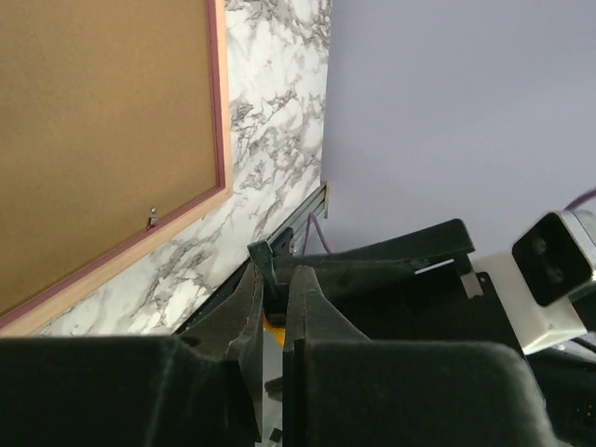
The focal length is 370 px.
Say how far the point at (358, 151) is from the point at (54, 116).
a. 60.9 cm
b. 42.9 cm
a
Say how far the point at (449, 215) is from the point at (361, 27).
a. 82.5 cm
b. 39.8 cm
b
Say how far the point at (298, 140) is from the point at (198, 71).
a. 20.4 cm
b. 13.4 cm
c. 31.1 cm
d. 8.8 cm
c
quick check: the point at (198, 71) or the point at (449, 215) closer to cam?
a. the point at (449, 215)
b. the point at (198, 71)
b
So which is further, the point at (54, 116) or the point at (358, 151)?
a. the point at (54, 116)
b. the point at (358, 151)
b
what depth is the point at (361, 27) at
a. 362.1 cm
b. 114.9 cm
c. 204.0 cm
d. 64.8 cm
d
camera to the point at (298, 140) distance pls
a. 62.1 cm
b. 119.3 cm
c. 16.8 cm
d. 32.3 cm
a
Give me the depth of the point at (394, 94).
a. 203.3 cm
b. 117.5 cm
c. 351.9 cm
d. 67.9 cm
d
